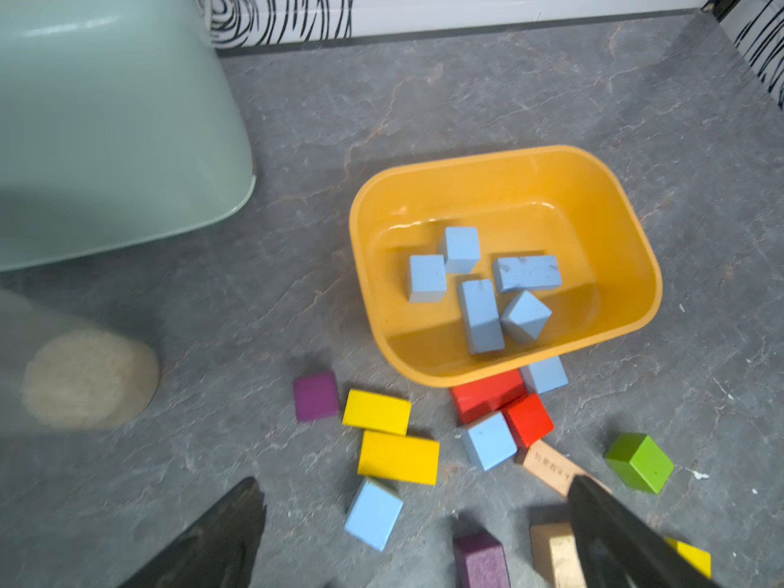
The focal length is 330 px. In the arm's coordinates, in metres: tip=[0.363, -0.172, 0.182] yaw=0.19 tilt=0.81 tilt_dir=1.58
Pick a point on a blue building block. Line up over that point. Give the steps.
Blue building block: pixel (370, 521)
Going straight down, the gripper lands at: (374, 441)
Offset right in the picture: about -0.002 m
Offset up in the picture: about -0.044 m
Picture right, in the arm's axes = (cos(yaw), sin(yaw)) = (cos(0.19), sin(0.19)) = (0.982, 0.189)
Picture up, in the arm's axes = (-sin(yaw), cos(yaw)) = (-0.189, 0.982)
Move = offset right * picture right + offset up * picture up = -0.002 * (0.982, 0.189) + (-0.044) * (-0.189, 0.982) = (0.006, -0.044) m
Goal = tip + move = (0.363, -0.172) + (0.006, -0.044) = (0.369, -0.216) m
Distance to move = sqrt(0.006^2 + (-0.044)^2) = 0.044 m
Lined up already (within 0.02 m)? 0.044 >= 0.02, so no
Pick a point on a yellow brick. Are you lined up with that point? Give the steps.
Yellow brick: pixel (396, 458)
Going straight down, the gripper lands at: (374, 441)
Offset right in the picture: about 0.016 m
Offset up in the picture: about -0.010 m
Picture right, in the arm's axes = (cos(yaw), sin(yaw)) = (cos(0.19), sin(0.19)) = (0.982, 0.189)
Picture up, in the arm's axes = (-sin(yaw), cos(yaw)) = (-0.189, 0.982)
Move = offset right * picture right + offset up * picture up = 0.016 * (0.982, 0.189) + (-0.010) * (-0.189, 0.982) = (0.018, -0.007) m
Goal = tip + move = (0.363, -0.172) + (0.018, -0.007) = (0.381, -0.179) m
Distance to move = sqrt(0.018^2 + (-0.007)^2) = 0.019 m
Lined up (within 0.02 m)? 0.019 < 0.02, so yes
